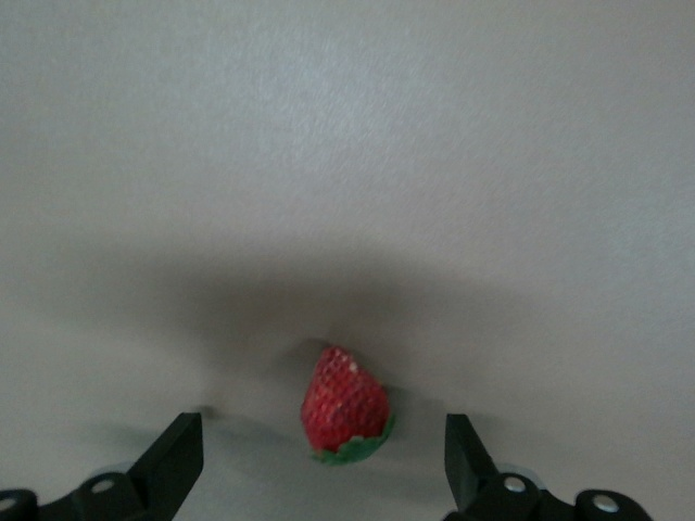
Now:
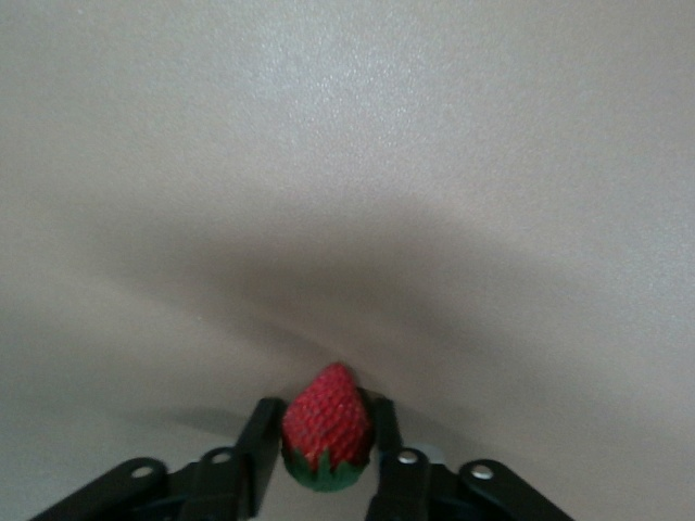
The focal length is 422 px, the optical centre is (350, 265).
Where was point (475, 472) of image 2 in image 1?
on the gripper
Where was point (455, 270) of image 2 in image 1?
[584, 132]
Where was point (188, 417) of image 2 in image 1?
[327, 319]
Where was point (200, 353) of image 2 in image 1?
[337, 246]
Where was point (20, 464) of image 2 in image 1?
[149, 394]
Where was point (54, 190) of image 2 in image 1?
[180, 84]
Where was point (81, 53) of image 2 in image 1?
out of view
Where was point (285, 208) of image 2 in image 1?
[417, 83]
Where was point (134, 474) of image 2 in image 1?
on the gripper
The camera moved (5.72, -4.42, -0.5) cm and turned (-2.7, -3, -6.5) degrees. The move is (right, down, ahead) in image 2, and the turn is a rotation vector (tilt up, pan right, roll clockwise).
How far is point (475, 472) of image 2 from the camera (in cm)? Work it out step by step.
Same point in image 1: it moves with the camera, so can't triangulate
Depth by eye ≈ 10.8 cm
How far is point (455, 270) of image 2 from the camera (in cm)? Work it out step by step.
Same point in image 1: (584, 132)
Lens distortion: small
With the camera's turn undone = (584, 132) rotated by (2.7, 3, 6.5) degrees = (633, 135)
Disparity in x = 633 − 455 = 178 px
Pixels from centre = 633 − 350 = 283 px
Depth = (focal length × move right − pixels from centre × move ahead) ÷ disparity = (422 × 5.72 − 283 × (-0.5)) ÷ 178 = (2413.84 − (-141.5)) ÷ 178 = 2555.34 ÷ 178 = 14.4 cm
